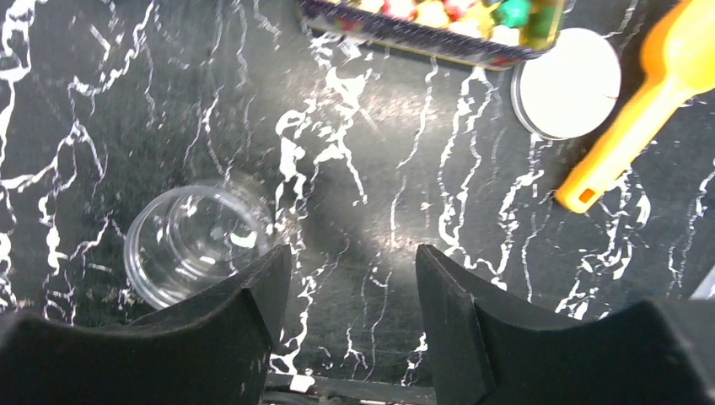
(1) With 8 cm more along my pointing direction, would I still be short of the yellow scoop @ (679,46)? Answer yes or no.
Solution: Yes
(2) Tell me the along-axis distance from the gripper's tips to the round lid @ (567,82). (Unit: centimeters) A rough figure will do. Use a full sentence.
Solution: In the pointing direction, the distance still to close between the jaws and the round lid @ (567,82) is 17 cm.
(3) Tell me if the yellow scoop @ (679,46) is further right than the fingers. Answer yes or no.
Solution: Yes
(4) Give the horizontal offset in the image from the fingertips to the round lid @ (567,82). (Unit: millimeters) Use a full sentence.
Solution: The left/right gap between the gripper fingers and the round lid @ (567,82) measures 166 mm right.
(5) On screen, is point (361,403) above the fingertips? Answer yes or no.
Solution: No.
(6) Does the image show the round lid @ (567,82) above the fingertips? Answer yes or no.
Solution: Yes.
